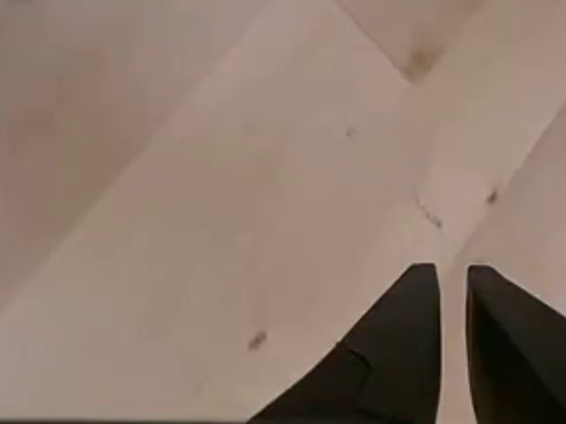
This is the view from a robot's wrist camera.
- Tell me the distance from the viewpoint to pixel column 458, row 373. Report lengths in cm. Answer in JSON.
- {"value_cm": 20.3}
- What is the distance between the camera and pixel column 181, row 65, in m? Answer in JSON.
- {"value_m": 0.154}
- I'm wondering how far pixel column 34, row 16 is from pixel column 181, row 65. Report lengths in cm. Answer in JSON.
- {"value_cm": 3.1}
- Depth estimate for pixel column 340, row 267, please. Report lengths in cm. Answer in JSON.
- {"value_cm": 18.0}
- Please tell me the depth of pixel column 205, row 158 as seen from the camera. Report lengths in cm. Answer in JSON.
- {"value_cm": 16.0}
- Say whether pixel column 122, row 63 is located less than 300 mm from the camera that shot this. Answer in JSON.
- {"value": true}
